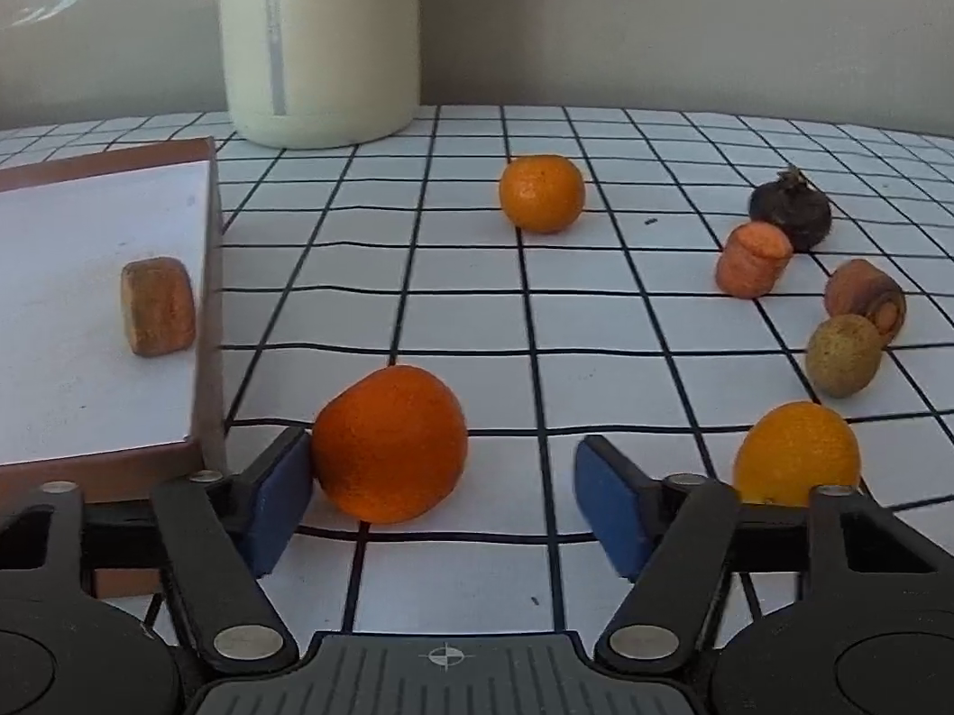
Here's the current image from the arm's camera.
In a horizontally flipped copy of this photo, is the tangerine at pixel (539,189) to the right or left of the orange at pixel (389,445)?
left
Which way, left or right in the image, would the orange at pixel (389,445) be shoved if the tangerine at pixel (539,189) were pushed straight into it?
left
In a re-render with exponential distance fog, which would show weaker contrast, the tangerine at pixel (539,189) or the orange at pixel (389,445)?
the tangerine
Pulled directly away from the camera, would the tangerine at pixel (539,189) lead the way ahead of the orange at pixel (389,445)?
yes
